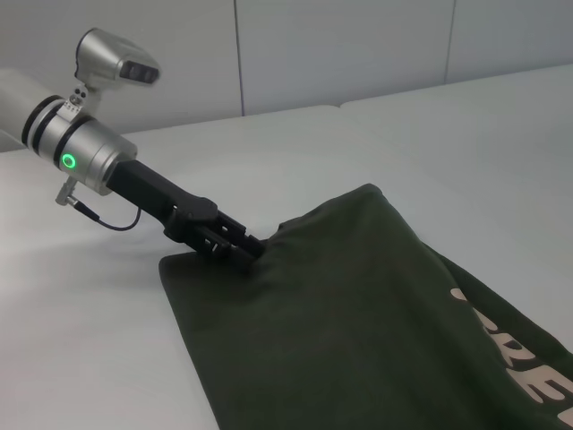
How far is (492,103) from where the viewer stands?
35.78 inches

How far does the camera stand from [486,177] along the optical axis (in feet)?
2.23

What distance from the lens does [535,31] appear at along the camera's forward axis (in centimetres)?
101.7

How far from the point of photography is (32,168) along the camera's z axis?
2.413ft

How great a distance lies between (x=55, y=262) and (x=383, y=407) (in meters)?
0.35

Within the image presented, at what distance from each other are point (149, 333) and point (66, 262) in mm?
150

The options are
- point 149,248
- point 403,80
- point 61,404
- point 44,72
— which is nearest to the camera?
point 61,404

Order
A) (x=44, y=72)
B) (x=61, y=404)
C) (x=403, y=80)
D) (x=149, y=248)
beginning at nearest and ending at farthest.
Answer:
(x=61, y=404) → (x=149, y=248) → (x=44, y=72) → (x=403, y=80)

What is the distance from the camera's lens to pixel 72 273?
53.0cm

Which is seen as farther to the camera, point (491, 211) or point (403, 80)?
point (403, 80)

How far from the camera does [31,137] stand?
47.7cm

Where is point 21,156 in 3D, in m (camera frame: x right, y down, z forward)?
(-0.382, -0.085, 0.772)

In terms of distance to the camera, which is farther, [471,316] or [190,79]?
[190,79]

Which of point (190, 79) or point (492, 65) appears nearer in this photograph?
point (190, 79)

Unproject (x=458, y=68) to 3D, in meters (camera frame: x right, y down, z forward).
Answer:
(0.307, -0.272, 1.004)

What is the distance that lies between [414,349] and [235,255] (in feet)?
0.60

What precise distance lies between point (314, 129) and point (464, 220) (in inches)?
12.58

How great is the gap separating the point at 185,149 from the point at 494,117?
477 mm

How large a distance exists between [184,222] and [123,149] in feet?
0.29

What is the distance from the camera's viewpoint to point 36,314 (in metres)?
0.48

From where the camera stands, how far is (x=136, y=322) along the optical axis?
1.526 ft

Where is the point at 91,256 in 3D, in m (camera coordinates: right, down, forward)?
(-0.203, 0.041, 0.553)

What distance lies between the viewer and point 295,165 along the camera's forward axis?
2.379 feet
